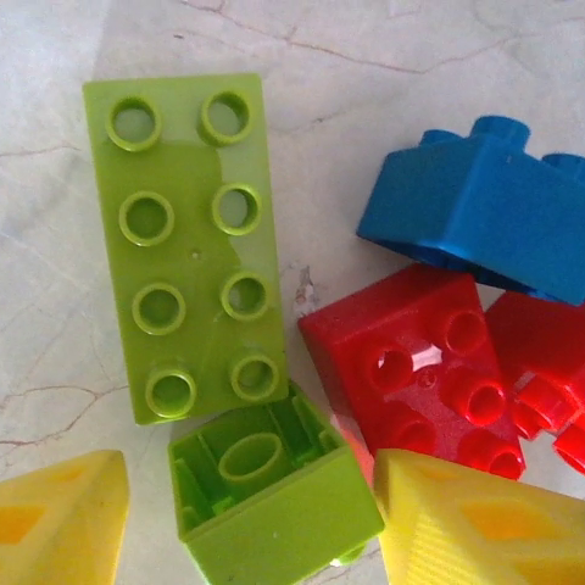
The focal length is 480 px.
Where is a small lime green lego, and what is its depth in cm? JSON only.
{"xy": [271, 500], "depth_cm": 7.6}
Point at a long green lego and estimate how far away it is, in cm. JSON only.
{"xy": [189, 238], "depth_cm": 8.6}
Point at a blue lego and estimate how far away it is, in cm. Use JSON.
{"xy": [496, 213], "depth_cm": 7.7}
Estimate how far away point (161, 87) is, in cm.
8.1
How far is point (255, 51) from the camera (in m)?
0.094
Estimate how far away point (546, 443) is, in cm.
12.8
